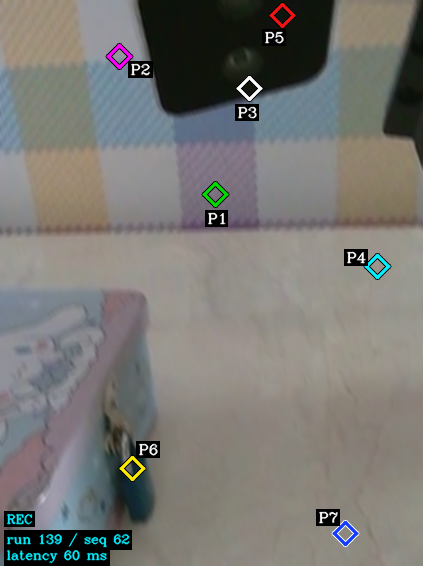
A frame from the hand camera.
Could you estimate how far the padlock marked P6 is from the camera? The padlock marked P6 appears at a camera distance of 27 cm.
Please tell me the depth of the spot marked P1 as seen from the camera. The spot marked P1 appears at a camera distance of 73 cm.
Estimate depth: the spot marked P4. The distance from the camera to the spot marked P4 is 55 cm.
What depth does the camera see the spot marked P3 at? The z-distance from the camera to the spot marked P3 is 15 cm.
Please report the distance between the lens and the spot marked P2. From where the picture was taken, the spot marked P2 is about 69 cm away.
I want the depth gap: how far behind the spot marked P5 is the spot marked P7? From the viewpoint, the spot marked P7 is farther than the spot marked P5 by approximately 13 cm.
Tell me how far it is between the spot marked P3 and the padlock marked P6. The distance from the spot marked P3 to the padlock marked P6 is 18 cm.
